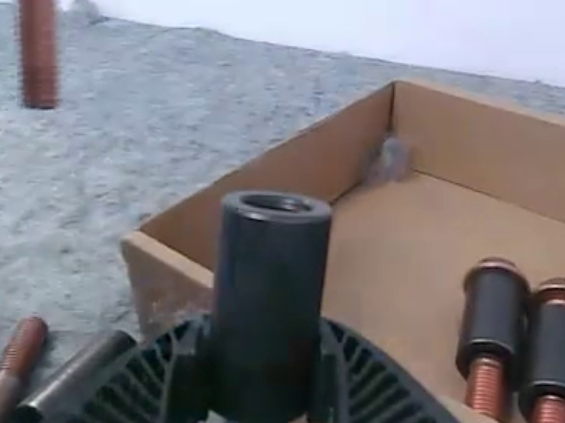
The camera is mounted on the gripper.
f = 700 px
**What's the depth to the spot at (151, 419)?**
98 mm

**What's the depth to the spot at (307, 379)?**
120 mm

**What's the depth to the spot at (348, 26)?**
470 mm

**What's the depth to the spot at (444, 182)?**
314 mm

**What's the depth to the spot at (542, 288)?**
219 mm

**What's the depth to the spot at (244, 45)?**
476 mm

